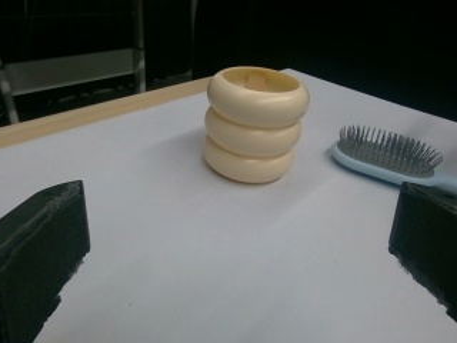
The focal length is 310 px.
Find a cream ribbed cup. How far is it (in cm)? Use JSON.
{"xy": [259, 97], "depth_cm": 27.8}
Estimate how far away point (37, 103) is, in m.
1.831
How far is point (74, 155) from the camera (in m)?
0.346
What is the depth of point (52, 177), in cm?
31.0
